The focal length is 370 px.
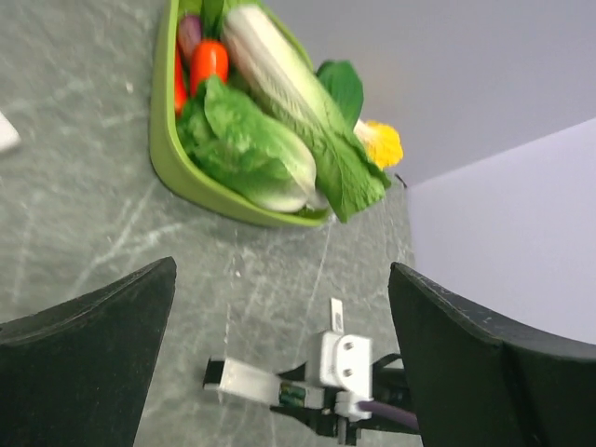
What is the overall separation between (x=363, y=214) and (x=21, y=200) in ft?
2.05

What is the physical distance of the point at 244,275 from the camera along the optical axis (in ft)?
1.56

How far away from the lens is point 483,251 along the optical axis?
2.900ft

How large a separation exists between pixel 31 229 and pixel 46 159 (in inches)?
2.72

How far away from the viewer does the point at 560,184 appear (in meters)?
0.83

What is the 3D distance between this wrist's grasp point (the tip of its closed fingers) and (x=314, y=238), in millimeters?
478

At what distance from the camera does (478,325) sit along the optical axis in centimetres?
8.4

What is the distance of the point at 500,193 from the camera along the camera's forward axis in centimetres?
91.1

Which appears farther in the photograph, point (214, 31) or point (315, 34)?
point (315, 34)

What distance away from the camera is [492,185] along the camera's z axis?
0.93m

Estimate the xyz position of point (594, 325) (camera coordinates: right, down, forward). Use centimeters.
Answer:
(57.5, 19.2, 69.5)

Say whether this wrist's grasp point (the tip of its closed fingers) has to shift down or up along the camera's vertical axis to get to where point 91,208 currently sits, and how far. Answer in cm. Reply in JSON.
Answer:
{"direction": "up", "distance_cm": 3.5}

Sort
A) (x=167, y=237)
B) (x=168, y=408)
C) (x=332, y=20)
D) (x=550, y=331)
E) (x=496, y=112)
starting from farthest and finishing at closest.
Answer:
(x=496, y=112) → (x=550, y=331) → (x=332, y=20) → (x=167, y=237) → (x=168, y=408)

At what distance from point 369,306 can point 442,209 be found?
44.7cm

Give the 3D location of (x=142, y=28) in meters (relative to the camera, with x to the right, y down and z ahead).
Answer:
(-0.200, -0.257, 0.470)

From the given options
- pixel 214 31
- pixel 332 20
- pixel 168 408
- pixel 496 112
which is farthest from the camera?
pixel 496 112

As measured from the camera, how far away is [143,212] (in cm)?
39.2

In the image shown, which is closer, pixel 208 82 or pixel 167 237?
pixel 208 82

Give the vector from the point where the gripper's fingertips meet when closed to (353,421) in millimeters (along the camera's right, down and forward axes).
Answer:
(54, 149, 159)

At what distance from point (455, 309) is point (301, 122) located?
1.224 feet

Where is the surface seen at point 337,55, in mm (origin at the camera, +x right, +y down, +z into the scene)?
(82, -340, 724)

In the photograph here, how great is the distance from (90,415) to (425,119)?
2.984 feet

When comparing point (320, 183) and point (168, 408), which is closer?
point (168, 408)

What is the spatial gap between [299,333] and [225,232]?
7.15 inches

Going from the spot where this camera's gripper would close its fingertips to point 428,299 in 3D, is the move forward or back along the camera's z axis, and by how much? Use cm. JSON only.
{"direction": "back", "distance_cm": 4.5}

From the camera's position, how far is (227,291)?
1.465ft

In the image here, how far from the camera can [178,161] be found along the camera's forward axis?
35.9 centimetres
